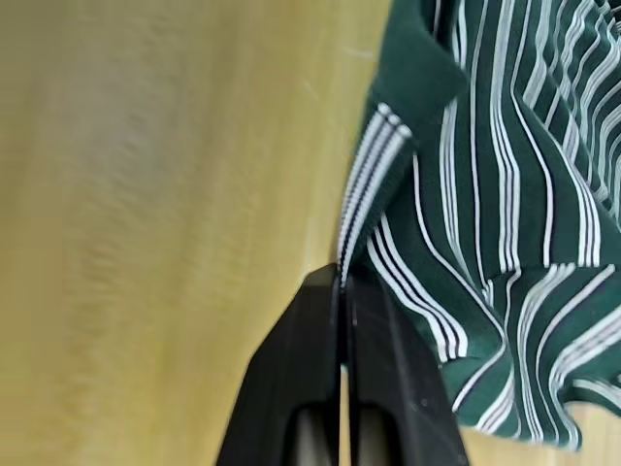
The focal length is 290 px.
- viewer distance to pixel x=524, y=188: 6.6 inches.
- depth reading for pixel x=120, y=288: 4.3 inches.
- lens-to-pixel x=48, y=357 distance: 3.9 inches.
